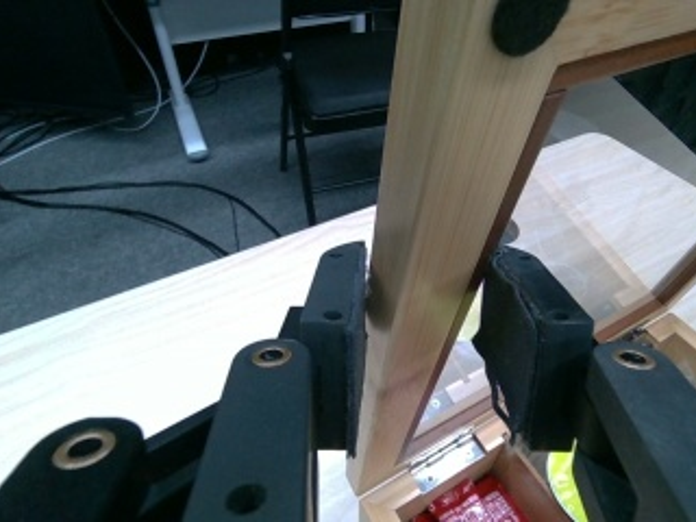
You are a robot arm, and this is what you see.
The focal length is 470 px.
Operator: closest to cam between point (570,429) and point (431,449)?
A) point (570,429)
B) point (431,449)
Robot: A
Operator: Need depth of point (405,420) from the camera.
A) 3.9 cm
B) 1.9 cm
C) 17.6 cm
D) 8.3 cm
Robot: C
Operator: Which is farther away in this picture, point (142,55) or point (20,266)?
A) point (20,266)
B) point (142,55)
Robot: B
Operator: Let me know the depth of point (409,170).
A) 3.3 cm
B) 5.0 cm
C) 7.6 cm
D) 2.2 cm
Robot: C
